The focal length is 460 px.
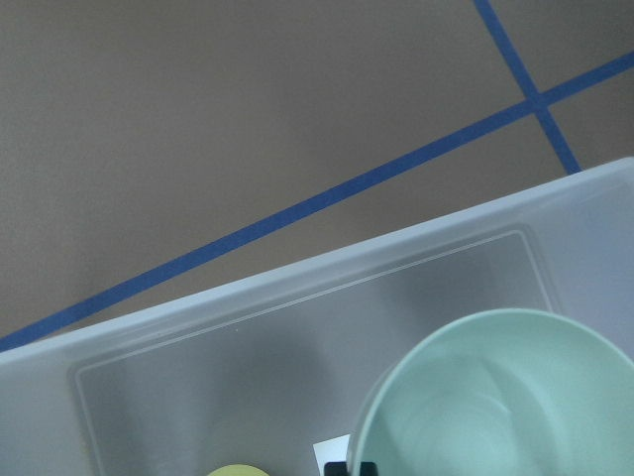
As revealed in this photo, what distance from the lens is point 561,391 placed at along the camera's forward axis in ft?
0.671

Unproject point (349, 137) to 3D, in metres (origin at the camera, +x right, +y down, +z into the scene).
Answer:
(0.021, -0.067, 0.300)

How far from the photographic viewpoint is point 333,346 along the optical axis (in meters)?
0.281

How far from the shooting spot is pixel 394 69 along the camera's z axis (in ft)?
1.006

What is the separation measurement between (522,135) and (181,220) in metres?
0.227

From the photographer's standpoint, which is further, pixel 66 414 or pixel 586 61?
pixel 586 61

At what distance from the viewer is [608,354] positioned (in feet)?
0.616

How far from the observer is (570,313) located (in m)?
0.288

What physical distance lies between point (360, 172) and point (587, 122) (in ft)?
0.512

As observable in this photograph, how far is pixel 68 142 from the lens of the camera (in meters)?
0.294

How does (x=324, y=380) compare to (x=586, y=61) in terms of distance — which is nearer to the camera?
(x=324, y=380)

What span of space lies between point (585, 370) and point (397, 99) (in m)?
0.193

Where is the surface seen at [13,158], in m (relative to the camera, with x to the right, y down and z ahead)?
(-0.194, -0.053, 0.292)

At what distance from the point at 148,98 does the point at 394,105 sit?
0.161 metres

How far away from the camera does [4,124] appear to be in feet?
0.967

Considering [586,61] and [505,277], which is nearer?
[505,277]

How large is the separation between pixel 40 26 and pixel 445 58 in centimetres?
27.0

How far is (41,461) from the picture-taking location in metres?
0.268

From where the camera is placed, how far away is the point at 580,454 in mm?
204

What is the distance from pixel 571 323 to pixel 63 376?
274mm

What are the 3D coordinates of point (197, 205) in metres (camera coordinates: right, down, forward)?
(-0.076, -0.022, 0.291)
